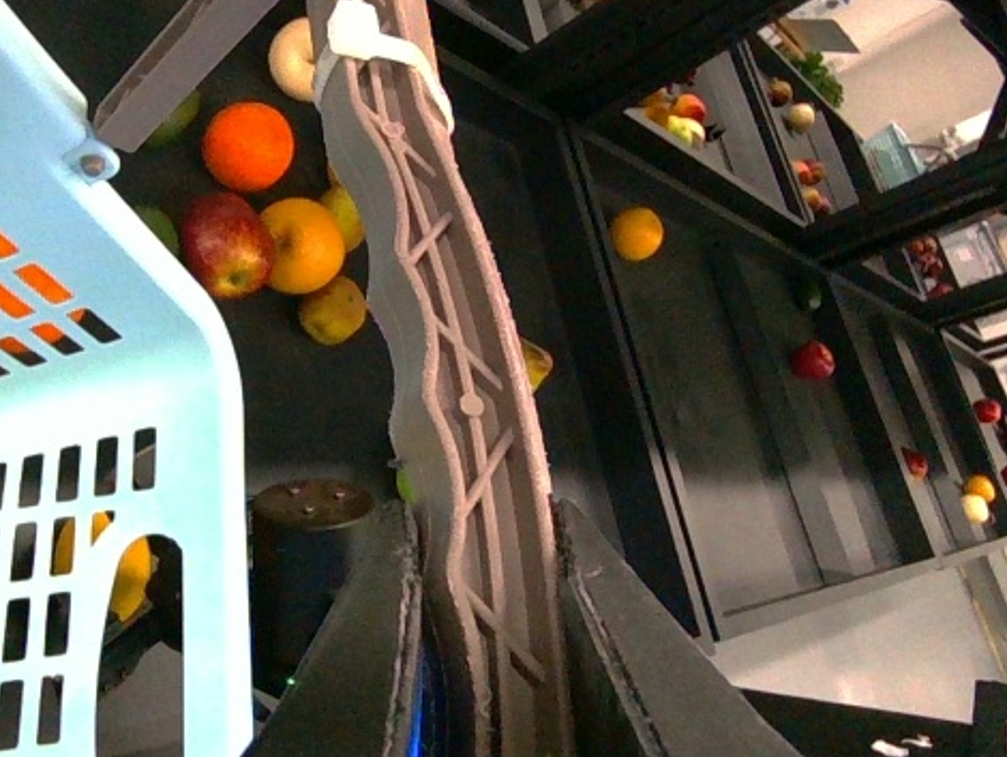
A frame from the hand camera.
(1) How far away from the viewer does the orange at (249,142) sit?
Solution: 0.719 m
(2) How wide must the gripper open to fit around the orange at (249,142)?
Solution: 0.076 m
